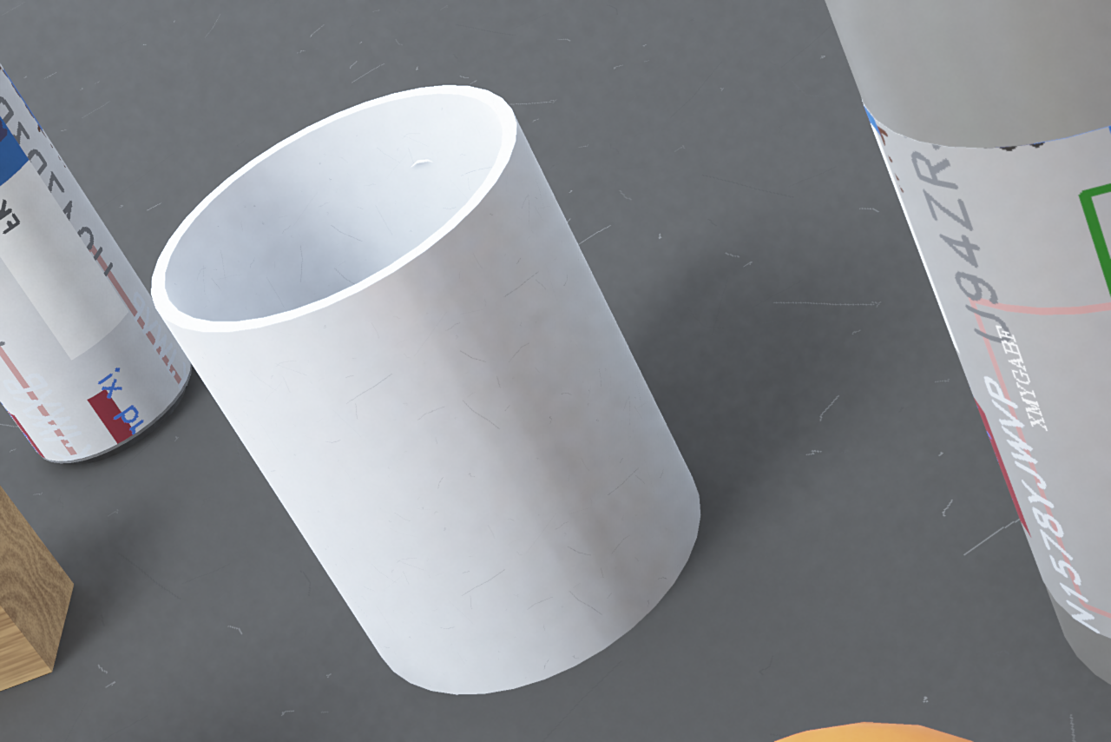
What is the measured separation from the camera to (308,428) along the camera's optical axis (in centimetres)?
38.6

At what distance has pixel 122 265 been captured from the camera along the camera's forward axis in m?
0.567

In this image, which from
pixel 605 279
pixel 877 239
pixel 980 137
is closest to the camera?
pixel 980 137

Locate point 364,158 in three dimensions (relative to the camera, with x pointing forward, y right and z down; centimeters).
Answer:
(43.9, -4.2, -4.7)

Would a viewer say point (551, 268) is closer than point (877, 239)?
Yes

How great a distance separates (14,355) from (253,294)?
0.468 ft

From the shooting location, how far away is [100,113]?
2.647ft

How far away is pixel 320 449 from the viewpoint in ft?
1.277

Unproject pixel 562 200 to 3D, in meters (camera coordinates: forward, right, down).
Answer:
(0.586, 0.002, -0.051)

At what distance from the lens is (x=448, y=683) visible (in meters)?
0.427

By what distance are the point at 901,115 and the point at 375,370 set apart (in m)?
0.126

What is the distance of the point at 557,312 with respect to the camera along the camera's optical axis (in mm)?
394

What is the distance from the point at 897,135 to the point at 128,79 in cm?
58.4

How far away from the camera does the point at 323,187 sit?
44.1 cm

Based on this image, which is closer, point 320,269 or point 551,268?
point 551,268

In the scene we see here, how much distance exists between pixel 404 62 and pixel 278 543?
0.266 meters

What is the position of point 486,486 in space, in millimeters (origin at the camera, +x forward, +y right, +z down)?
(394, -14, 23)

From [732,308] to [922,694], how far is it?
6.02 inches

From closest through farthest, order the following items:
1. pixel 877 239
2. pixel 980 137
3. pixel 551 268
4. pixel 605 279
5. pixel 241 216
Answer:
pixel 980 137
pixel 551 268
pixel 241 216
pixel 877 239
pixel 605 279

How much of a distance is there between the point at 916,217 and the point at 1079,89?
44mm

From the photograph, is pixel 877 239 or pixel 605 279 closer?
pixel 877 239

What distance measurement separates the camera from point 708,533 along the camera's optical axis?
43.7 centimetres

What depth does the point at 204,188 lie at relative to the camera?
703 millimetres
